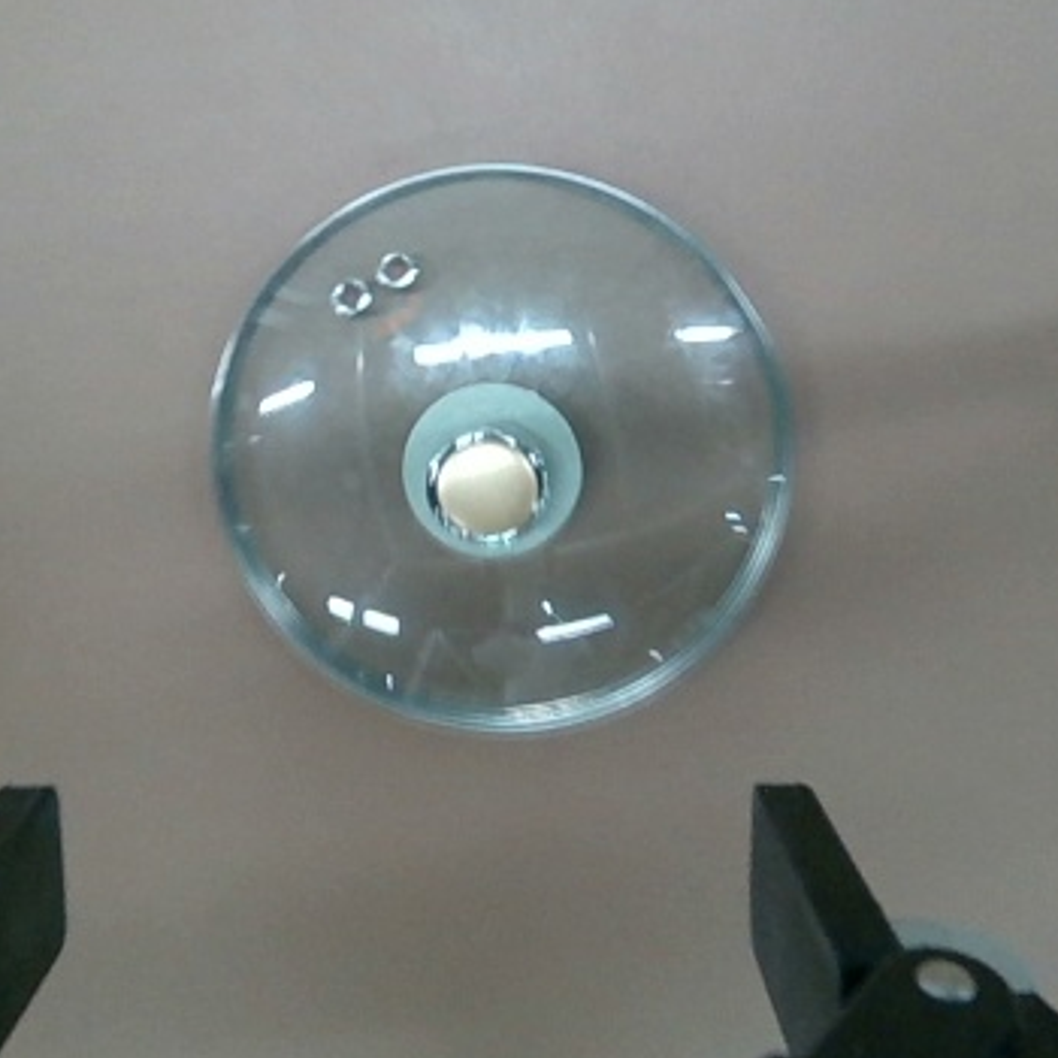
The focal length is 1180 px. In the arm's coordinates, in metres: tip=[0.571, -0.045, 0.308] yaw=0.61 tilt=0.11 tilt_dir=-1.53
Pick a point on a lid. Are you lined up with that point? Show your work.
Lid: pixel (503, 442)
Going straight down, the gripper lands at: (502, 395)
Error right in the image ≈ 0.000 m
Error up in the image ≈ -0.017 m
Image right, in the arm's axes = (cos(yaw), sin(yaw)) = (cos(0.61), sin(0.61)) = (0.820, 0.573)
Image up, in the arm's axes = (-sin(yaw), cos(yaw)) = (-0.573, 0.820)
Move = error right * image right + error up * image up = 0.000 * (0.820, 0.573) + (-0.017) * (-0.573, 0.820) = (0.010, -0.014) m
New position = tip + move = (0.571, -0.045) + (0.010, -0.014) = (0.581, -0.059) m
Length of the move = sqrt(0.010^2 + (-0.014)^2) = 0.017 m
Lined up (within 0.02 m)? 0.017 < 0.02, so yes
